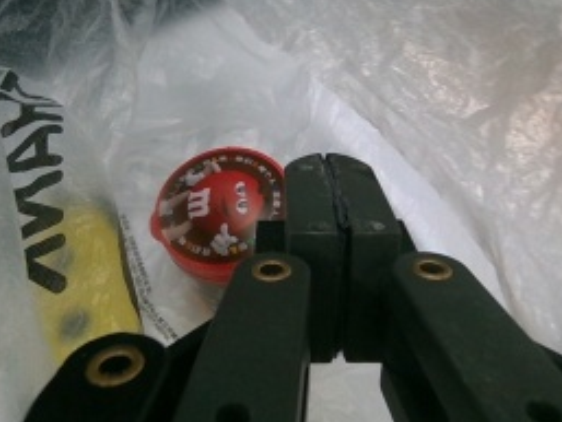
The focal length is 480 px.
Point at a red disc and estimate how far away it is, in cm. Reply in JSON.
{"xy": [217, 208], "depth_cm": 21.0}
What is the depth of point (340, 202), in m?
0.09
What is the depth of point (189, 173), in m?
0.23
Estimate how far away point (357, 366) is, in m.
0.23
